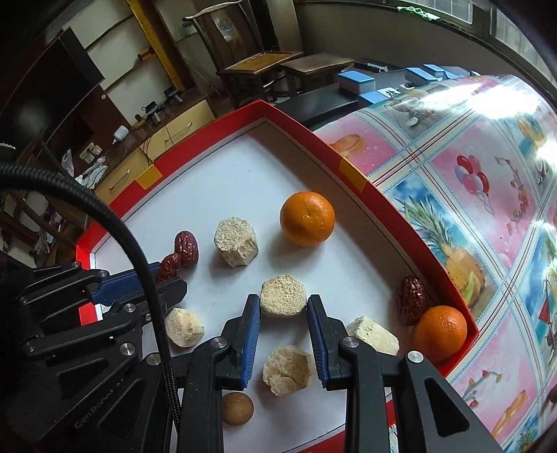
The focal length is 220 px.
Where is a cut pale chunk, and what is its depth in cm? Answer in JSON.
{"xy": [237, 246], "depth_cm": 12.8}
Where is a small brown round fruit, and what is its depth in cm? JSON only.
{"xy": [237, 408], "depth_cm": 9.6}
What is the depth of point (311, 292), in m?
0.13
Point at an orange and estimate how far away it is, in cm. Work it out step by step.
Pixel: (307, 218)
Edges: (279, 219), (335, 219)
Apparent span = 335 - 279 = 56 px
Real span ≈ 3.3 cm
Depth = focal length · real span / apparent span = 220 · 3.3 / 56 = 13.0 cm
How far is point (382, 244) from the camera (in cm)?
13.4
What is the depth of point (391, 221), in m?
0.12
